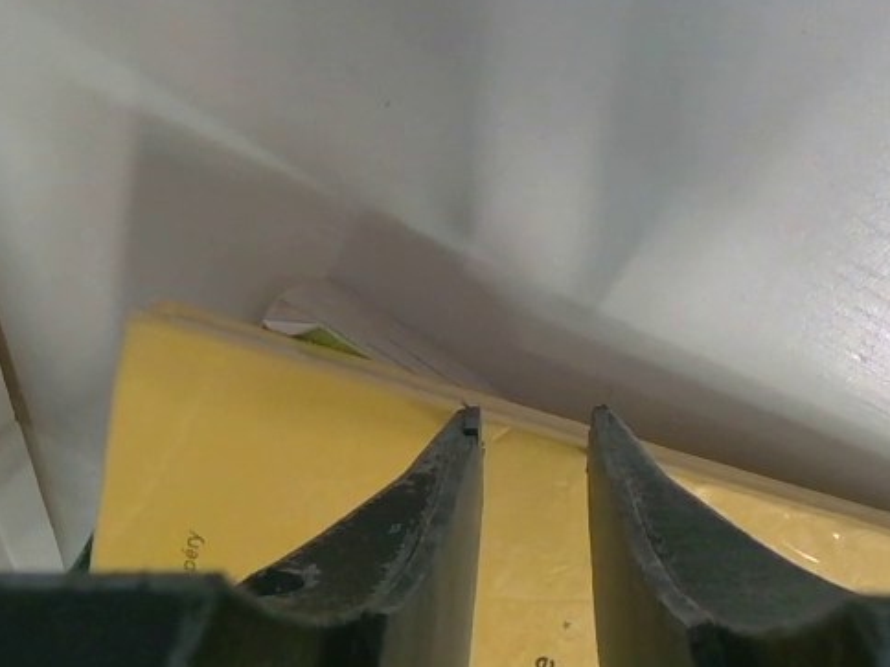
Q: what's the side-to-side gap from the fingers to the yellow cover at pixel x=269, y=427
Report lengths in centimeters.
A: Left: 5.3 centimeters
